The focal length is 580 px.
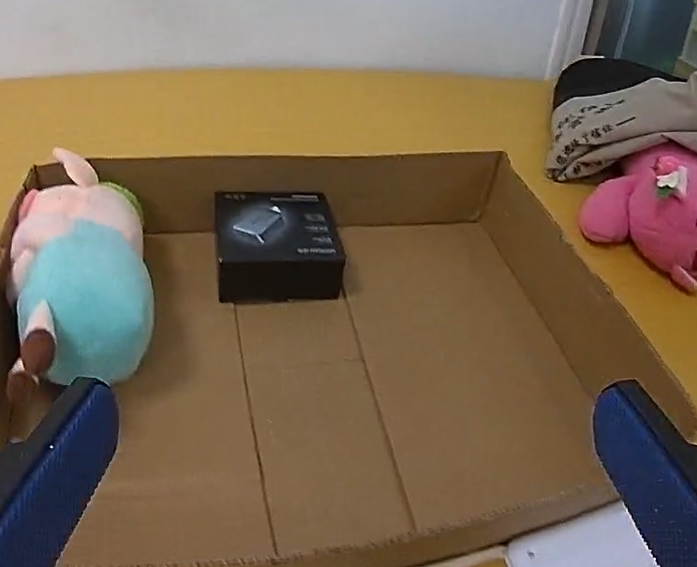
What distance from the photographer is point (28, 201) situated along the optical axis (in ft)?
1.26

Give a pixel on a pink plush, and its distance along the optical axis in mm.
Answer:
[674,220], 517 mm

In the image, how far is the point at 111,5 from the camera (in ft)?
2.55

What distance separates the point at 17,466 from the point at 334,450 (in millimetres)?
301

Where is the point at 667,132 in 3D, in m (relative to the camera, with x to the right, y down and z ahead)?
(0.387, -0.173, 0.602)

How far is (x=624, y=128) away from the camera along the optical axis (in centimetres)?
63.1

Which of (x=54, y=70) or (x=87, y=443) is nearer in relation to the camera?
(x=87, y=443)

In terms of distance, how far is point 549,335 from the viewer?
0.47 m

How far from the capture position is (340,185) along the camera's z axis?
1.712 ft

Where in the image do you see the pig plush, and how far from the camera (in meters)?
[79, 267], 0.322 meters

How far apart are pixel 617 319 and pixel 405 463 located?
183 millimetres

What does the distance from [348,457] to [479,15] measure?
0.87m

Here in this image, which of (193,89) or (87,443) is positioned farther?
(193,89)

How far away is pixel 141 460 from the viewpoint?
336 millimetres

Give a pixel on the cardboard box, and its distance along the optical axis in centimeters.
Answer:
(327, 525), 32.2 centimeters

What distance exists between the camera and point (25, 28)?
75.5cm

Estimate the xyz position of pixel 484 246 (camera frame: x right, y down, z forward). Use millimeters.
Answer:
(136, -35, 562)

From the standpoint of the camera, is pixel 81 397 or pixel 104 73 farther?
pixel 104 73

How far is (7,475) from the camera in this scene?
7.7 cm

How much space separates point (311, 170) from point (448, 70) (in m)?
0.63

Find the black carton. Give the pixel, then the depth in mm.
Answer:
[280, 246], 452 mm
